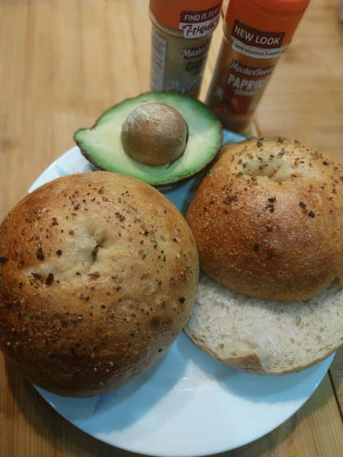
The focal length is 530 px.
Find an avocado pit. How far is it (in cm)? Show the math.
Position in the image: (154, 134)
Opposite edges: (121, 133), (187, 135)
Size in pixels = √((187 − 121)² + (135 − 133)²) = 66 px
Real size ≈ 4.3 cm
Distance from the camera = focal length × real size / size in pixels = 530 × 4.3 / 66 = 34.5 cm
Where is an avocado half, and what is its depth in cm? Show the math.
Position in the image: (154, 175)
Opposite edges: (78, 145), (221, 135)
Size in pixels = √((221 − 78)² + (145 − 135)²) = 143 px
Real size ≈ 9.7 cm
Distance from the camera = focal length × real size / size in pixels = 530 × 9.7 / 143 = 36.0 cm
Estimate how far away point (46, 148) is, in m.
0.423
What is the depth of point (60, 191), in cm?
31.2
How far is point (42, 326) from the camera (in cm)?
28.5
